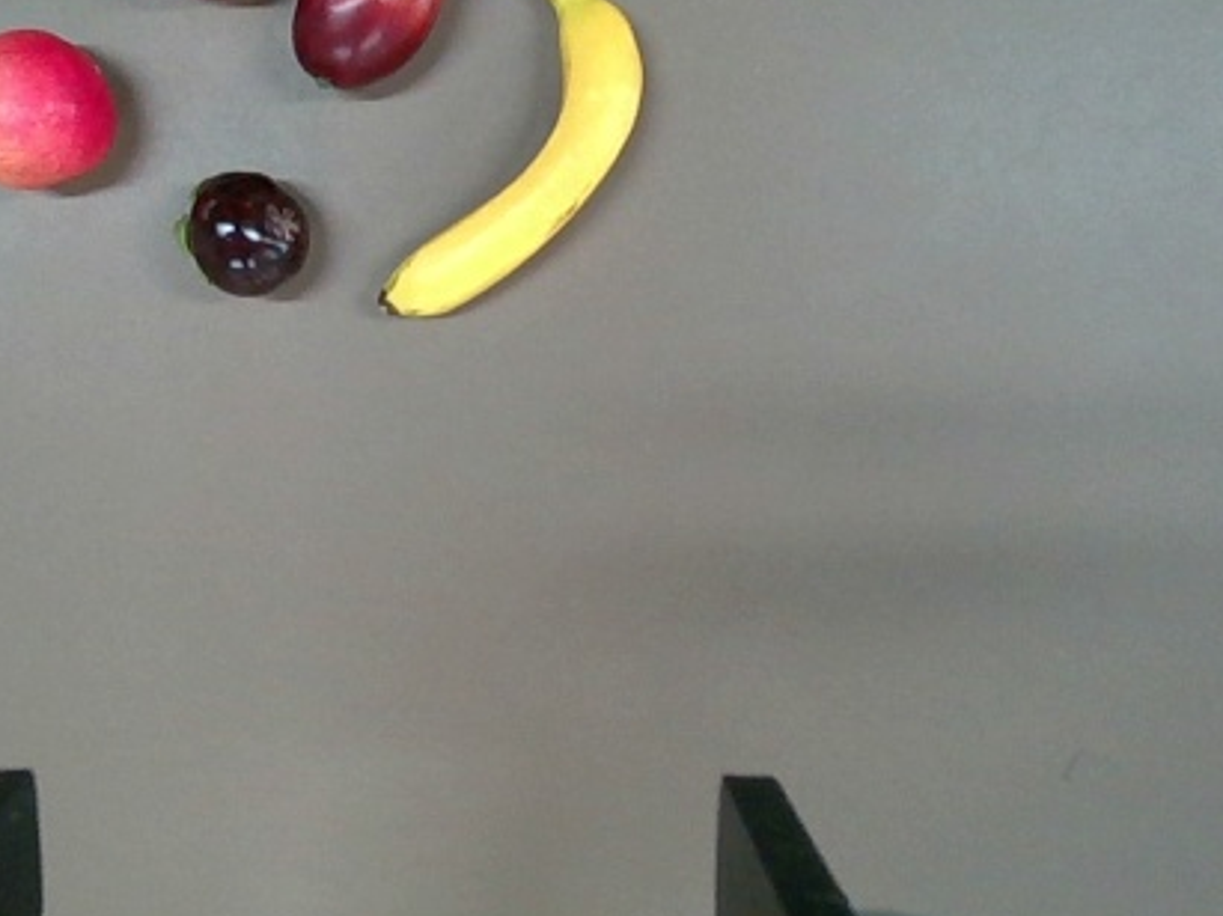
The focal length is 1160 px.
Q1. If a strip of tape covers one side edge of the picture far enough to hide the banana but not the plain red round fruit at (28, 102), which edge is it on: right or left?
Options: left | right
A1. right

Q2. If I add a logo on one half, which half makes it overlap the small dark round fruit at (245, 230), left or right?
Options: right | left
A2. left

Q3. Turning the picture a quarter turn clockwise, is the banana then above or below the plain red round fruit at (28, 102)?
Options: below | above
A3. below

